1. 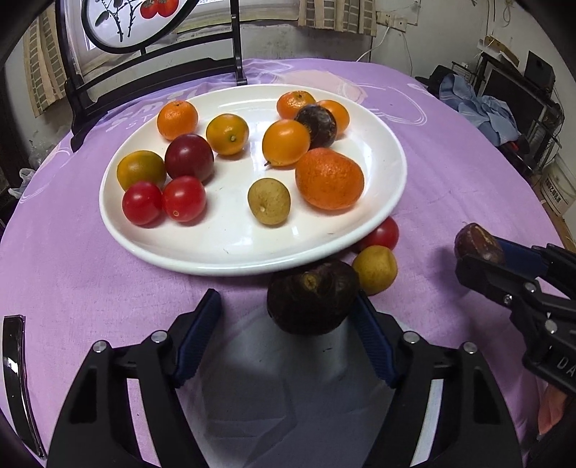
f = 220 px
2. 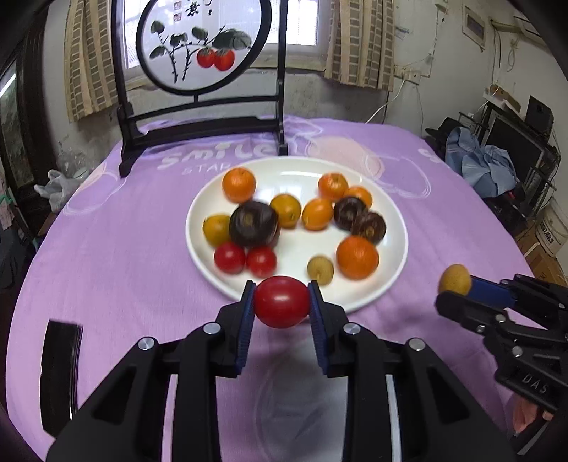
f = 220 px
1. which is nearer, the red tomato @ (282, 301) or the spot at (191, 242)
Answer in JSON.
{"answer": "red tomato @ (282, 301)"}
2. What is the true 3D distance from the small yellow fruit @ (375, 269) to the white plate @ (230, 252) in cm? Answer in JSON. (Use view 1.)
{"answer_cm": 8}
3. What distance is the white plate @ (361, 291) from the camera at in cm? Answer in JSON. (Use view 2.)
{"answer_cm": 19}
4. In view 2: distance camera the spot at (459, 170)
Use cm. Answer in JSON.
{"answer_cm": 75}
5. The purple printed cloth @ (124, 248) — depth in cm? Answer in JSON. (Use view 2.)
{"answer_cm": 23}
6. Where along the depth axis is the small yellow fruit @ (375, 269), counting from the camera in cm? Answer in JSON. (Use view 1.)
{"answer_cm": 11}
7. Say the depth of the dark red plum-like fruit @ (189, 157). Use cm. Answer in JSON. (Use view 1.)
{"answer_cm": 14}
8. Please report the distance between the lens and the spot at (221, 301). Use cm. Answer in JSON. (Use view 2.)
{"answer_cm": 20}
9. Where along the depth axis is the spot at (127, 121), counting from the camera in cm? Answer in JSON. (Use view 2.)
{"answer_cm": 34}
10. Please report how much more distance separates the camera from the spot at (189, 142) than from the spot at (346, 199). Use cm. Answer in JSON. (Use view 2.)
{"answer_cm": 19}
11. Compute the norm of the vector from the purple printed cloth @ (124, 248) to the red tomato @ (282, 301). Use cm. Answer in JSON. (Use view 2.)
{"answer_cm": 24}
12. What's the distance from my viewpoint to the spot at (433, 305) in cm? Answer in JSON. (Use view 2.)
{"answer_cm": 19}
